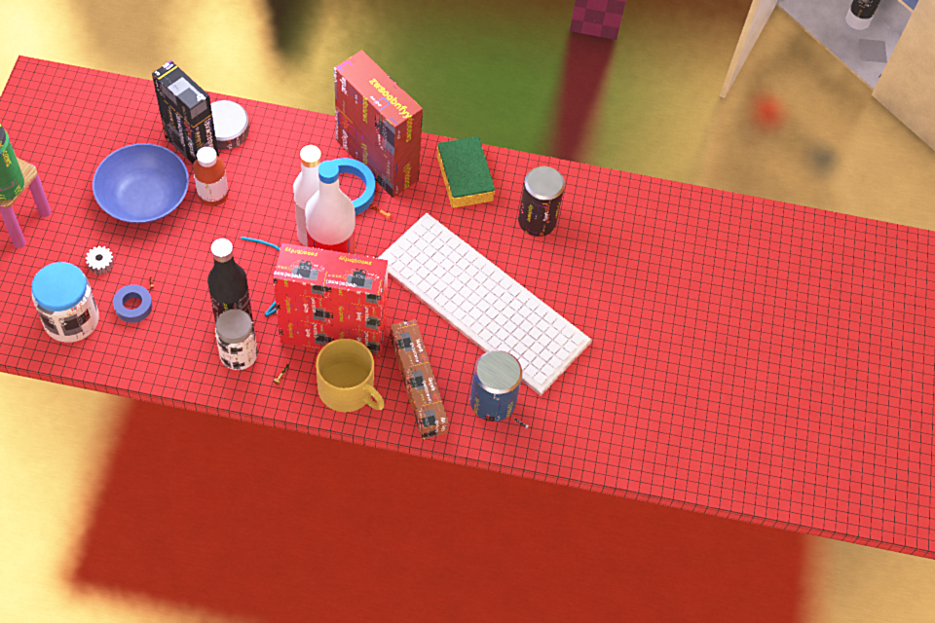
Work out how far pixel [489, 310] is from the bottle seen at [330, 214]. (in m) 0.33
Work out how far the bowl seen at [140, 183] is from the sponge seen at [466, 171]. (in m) 0.55
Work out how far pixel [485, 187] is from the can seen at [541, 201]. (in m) 0.14
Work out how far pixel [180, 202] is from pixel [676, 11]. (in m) 1.63
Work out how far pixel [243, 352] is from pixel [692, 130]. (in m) 1.52
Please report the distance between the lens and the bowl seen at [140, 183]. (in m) 2.42
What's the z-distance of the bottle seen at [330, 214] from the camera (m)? 2.17
